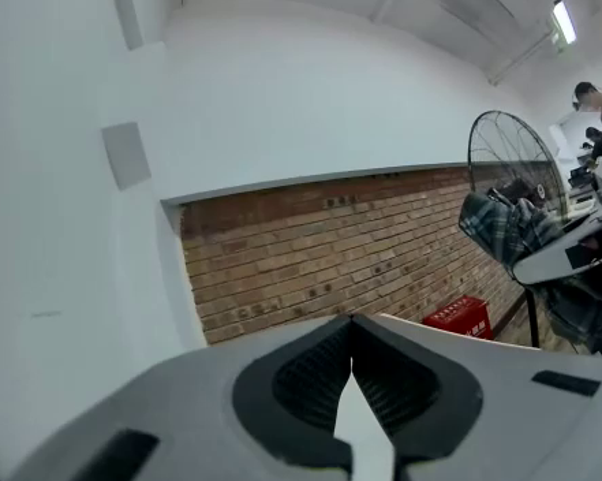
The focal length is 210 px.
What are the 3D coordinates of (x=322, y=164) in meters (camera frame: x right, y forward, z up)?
(0.094, 0.918, 0.354)

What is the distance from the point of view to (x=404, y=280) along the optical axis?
106.5 centimetres

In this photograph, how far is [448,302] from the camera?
1092 millimetres

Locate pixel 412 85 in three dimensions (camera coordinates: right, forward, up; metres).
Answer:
(0.834, 1.189, 1.230)

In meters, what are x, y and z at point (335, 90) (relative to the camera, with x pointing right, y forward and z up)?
(0.164, 1.006, 0.869)

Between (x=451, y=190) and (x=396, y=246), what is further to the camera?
(x=451, y=190)

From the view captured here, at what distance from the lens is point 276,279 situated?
0.96m

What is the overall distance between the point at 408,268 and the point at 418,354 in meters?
1.18

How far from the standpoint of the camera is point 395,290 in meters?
1.05

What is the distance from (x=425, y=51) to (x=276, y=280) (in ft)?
8.57

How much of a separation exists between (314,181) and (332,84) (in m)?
0.65

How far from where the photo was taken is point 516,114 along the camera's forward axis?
1726 millimetres

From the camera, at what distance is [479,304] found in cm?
87.8

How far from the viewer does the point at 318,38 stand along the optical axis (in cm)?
107.7

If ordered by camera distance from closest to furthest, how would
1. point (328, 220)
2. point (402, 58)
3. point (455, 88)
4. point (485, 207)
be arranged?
point (485, 207), point (328, 220), point (402, 58), point (455, 88)

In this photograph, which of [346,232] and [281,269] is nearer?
[281,269]

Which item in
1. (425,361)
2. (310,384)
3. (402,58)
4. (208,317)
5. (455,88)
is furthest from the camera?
(455,88)

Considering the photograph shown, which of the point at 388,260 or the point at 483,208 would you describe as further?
the point at 388,260

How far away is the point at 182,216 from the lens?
0.93m

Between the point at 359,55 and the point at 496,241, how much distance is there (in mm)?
1694

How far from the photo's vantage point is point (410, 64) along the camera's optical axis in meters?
1.25

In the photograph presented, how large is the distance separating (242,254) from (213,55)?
111.3cm

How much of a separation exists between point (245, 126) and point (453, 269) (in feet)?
4.93
